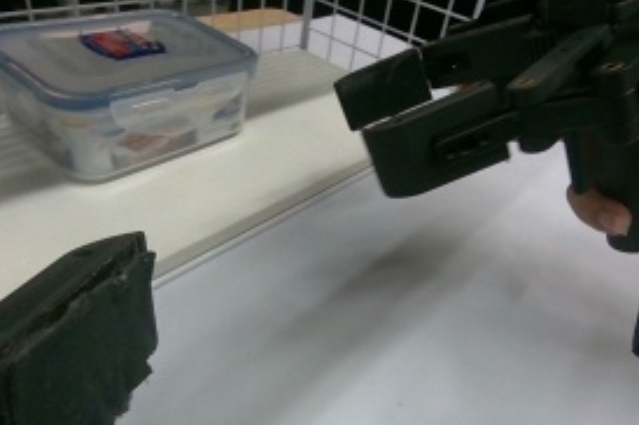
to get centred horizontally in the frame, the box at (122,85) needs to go right.
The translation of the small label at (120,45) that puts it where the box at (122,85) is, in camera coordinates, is 1.6 cm to the right, 3.1 cm down and 3.2 cm back.
